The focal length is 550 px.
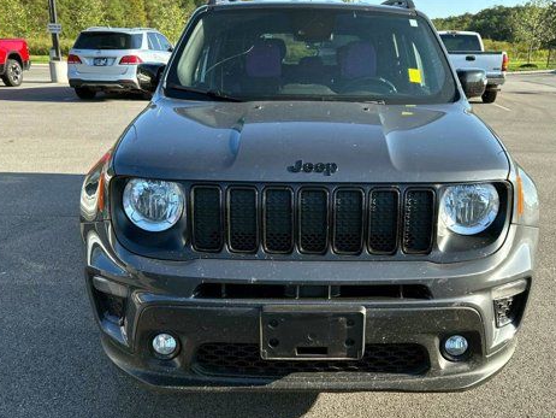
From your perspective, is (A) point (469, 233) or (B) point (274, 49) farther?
(B) point (274, 49)

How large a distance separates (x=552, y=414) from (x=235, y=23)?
9.52ft

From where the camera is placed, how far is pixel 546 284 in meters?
3.95

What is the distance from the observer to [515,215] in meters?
2.17

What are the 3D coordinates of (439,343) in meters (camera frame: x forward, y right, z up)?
(2.09, 0.62, -0.52)

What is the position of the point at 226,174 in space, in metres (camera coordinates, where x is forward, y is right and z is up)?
(2.07, -0.19, 0.13)

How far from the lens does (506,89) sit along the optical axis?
68.8ft

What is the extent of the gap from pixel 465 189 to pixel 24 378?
235 cm

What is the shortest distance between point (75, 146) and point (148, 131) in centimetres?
668

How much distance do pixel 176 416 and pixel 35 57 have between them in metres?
41.1

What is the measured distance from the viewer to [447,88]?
320cm

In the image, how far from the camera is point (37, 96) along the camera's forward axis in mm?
14970

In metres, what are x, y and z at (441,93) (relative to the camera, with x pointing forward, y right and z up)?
(3.14, 0.95, 0.67)

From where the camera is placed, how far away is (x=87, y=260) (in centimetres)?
229

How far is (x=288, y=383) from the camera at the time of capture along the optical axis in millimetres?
2101

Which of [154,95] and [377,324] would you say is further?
[154,95]

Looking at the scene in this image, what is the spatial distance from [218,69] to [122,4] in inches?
3287

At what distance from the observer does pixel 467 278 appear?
202 cm

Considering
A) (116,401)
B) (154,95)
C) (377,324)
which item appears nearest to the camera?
(377,324)

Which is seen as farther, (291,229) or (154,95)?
(154,95)

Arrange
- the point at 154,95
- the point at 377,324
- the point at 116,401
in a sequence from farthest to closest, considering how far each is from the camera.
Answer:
the point at 154,95 > the point at 116,401 > the point at 377,324

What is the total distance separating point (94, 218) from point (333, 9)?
220 cm

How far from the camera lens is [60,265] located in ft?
13.9
